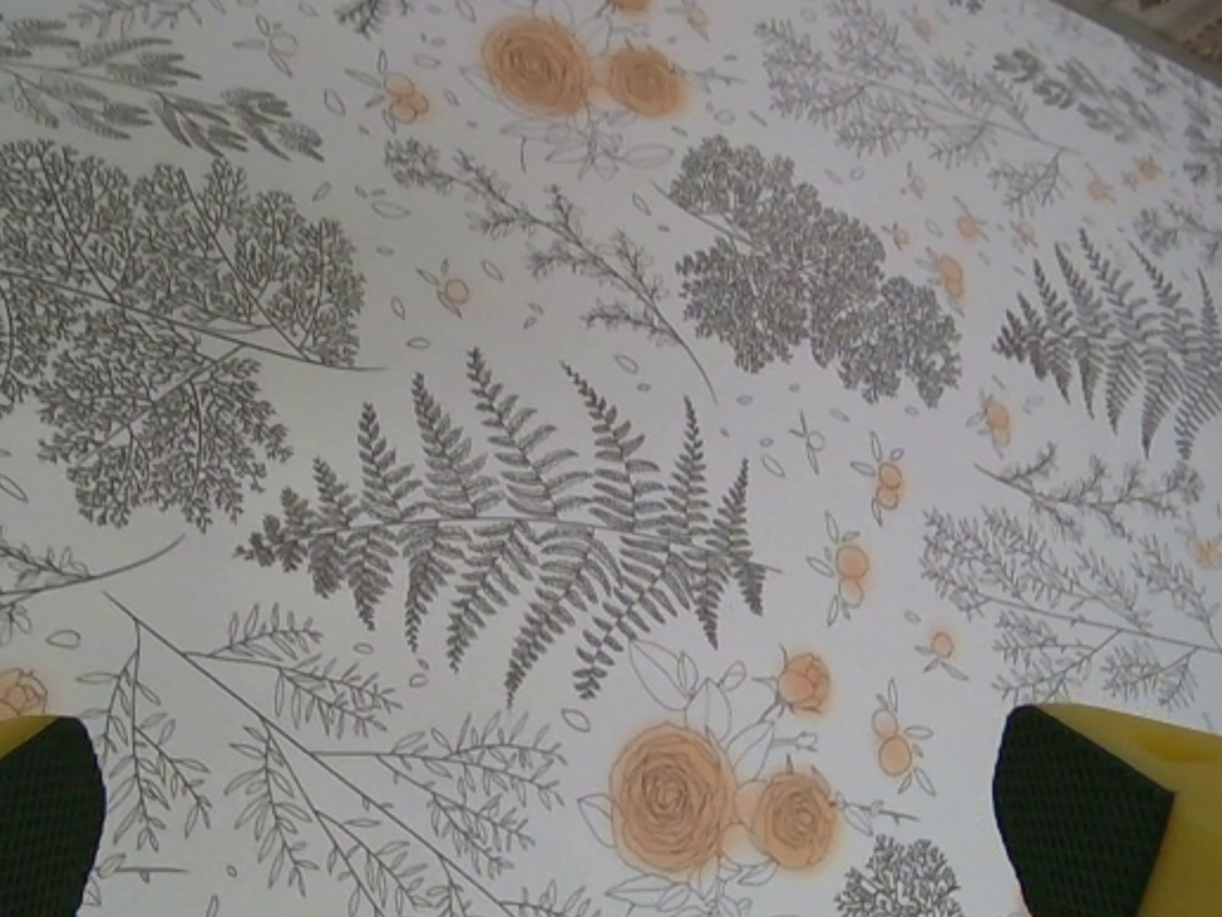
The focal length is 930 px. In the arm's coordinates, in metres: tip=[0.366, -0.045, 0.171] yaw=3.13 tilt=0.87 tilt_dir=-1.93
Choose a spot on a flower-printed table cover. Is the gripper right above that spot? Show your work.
Flower-printed table cover: pixel (536, 354)
Where the gripper would land: (313, 751)
Offset right in the picture ≈ 0.060 m
Offset up in the picture ≈ 0.115 m
Picture right, in the arm's axes = (cos(yaw), sin(yaw)) = (cos(3.13), sin(3.13)) = (-1.000, 0.012)
Picture up, in the arm's axes = (-sin(yaw), cos(yaw)) = (-0.012, -1.000)
Move = offset right · picture right + offset up · picture up = 0.060 · (-1.000, 0.012) + 0.115 · (-0.012, -1.000) = (-0.061, -0.114) m
Goal = tip + move = (0.366, -0.045) + (-0.061, -0.114) = (0.305, -0.159) m
Length of the move = √((-0.061)² + (-0.114)²) = 0.129 m
Lined up (within 0.02 m)? 0.129 ≥ 0.02, so no
